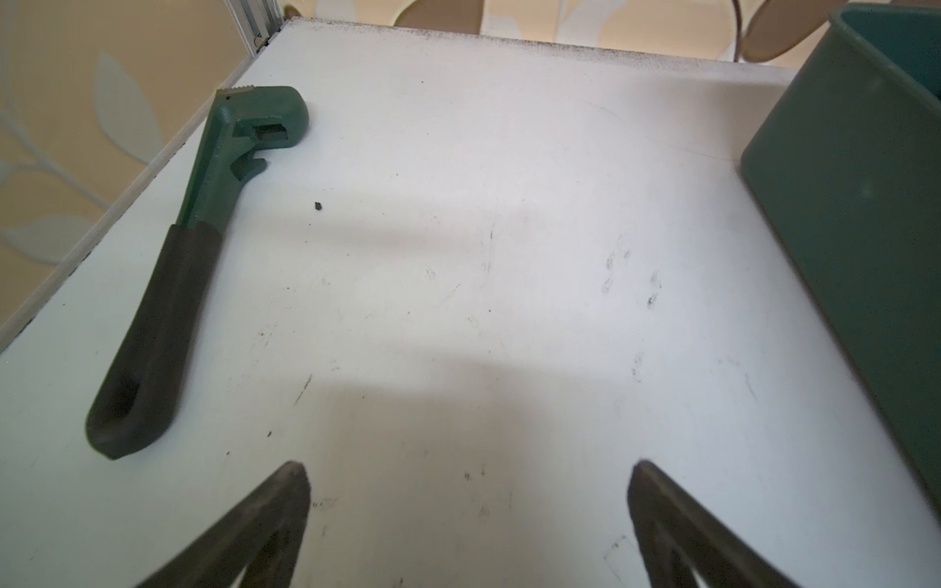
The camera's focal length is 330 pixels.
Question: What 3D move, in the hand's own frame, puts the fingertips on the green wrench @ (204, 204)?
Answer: The hand-frame displacement from the fingertips to the green wrench @ (204, 204) is 0.149 m left, 0.047 m up and 0.128 m forward.

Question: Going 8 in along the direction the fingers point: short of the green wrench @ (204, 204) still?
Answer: Nope.

